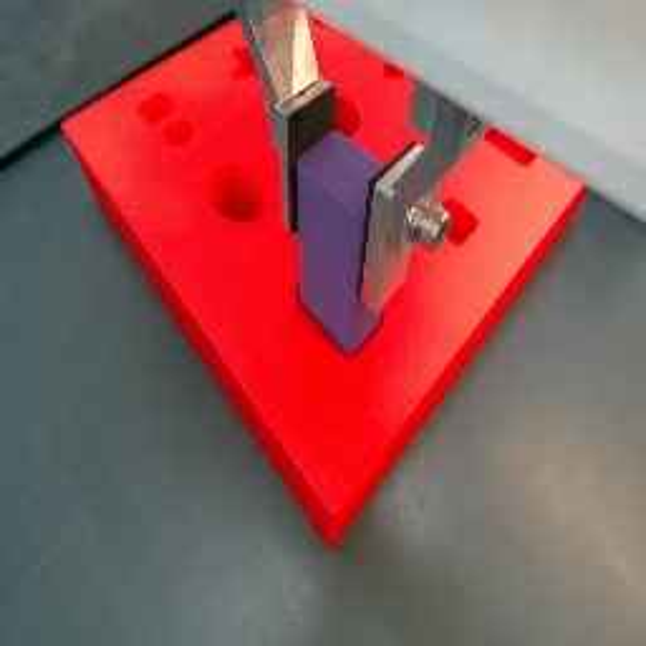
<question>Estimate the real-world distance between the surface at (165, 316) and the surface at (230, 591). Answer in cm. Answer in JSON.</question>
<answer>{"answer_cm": 12.2}</answer>
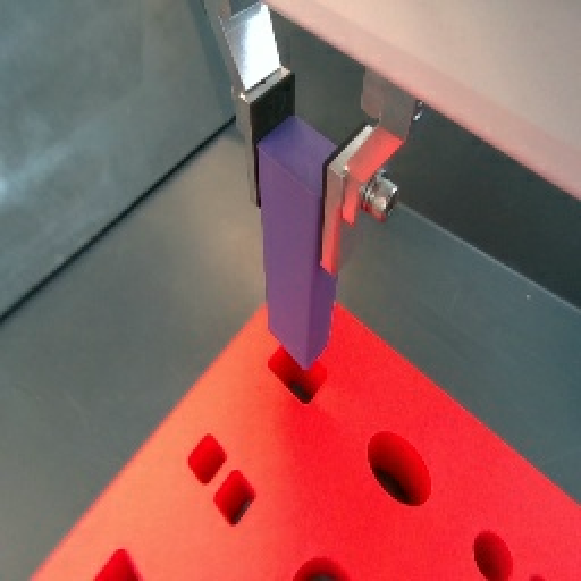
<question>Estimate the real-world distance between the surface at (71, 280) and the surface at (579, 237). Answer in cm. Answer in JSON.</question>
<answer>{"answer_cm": 45.5}</answer>
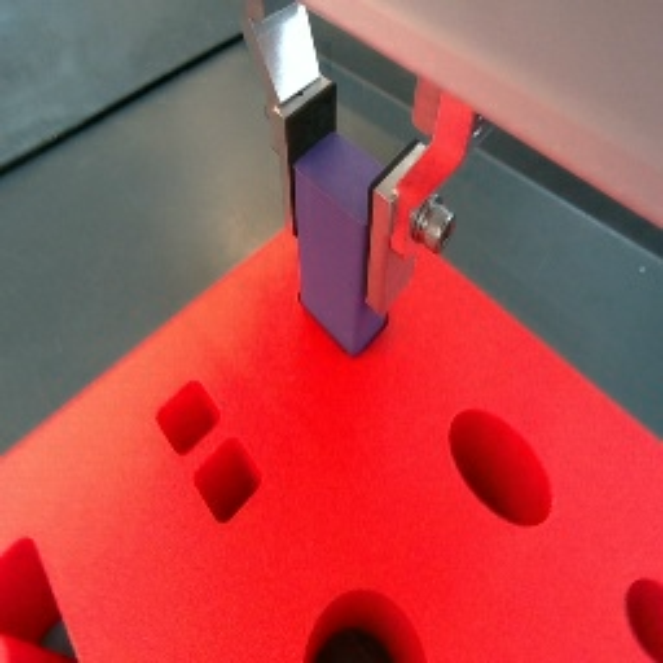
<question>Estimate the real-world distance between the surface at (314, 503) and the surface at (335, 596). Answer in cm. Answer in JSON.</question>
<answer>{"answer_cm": 2.3}</answer>
